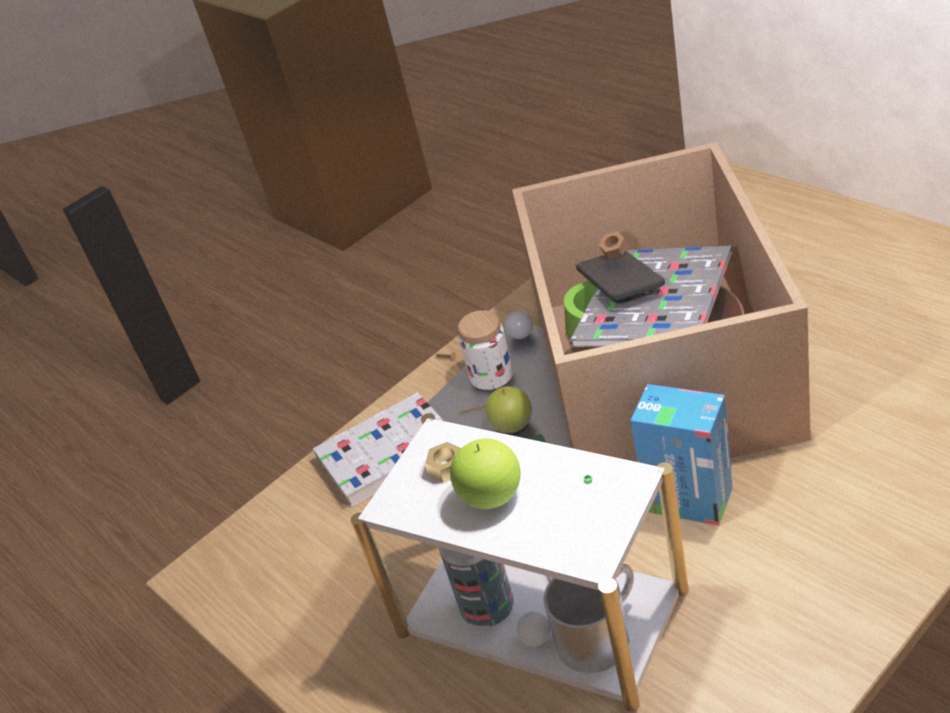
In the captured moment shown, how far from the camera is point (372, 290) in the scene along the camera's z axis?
310.2 cm

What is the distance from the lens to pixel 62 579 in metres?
2.51

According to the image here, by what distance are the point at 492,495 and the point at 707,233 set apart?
72.2cm

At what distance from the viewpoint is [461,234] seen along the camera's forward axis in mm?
3221

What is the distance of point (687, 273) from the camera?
1544 mm

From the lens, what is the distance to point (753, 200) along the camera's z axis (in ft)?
6.26

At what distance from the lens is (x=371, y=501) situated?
126.7 centimetres

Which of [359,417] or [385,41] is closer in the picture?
[359,417]

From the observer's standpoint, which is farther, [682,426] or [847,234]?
[847,234]

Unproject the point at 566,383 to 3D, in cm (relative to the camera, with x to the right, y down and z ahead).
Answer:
(10.9, 3.2, 137.7)

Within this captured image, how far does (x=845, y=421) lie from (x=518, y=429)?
43.0cm

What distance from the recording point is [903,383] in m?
1.52

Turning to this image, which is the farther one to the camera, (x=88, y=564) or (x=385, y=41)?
(x=385, y=41)

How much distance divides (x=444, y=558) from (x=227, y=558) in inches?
15.30

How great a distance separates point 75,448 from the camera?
112.12 inches

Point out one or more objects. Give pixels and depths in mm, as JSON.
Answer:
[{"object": "can", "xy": [478, 588], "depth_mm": 1298}, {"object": "mug", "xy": [580, 610], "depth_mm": 1330}]

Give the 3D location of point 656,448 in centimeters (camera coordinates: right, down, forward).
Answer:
(21.4, 10.9, 136.1)

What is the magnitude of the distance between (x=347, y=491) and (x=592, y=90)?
2.44 m
